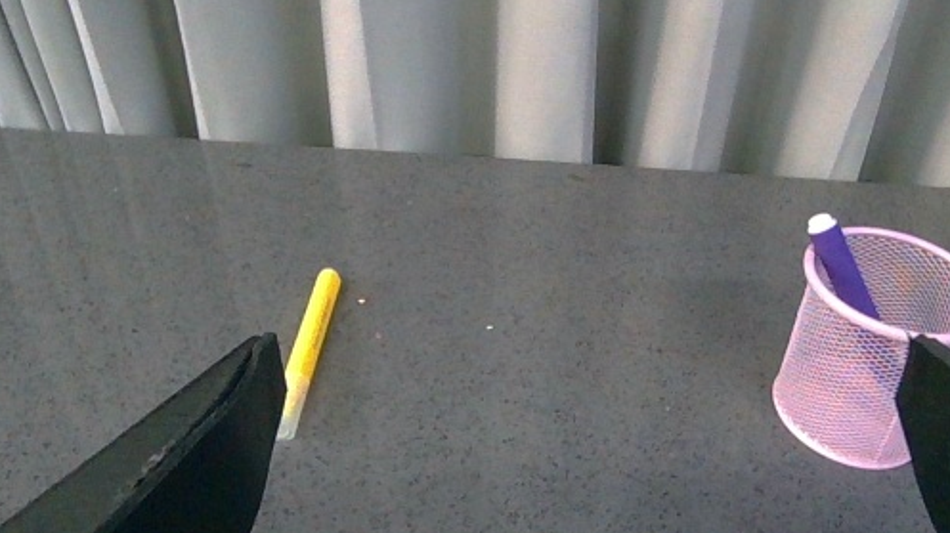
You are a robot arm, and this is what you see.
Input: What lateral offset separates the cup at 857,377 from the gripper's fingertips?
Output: Maybe 15.9 cm to the right.
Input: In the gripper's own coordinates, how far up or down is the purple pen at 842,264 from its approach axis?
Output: You'd move 14.9 cm down.
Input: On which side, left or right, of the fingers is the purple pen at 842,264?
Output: Right, as far as I can tell.
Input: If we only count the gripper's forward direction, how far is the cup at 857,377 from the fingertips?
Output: Roughly 20.1 cm ahead of the tips.
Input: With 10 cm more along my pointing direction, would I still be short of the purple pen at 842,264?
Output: yes
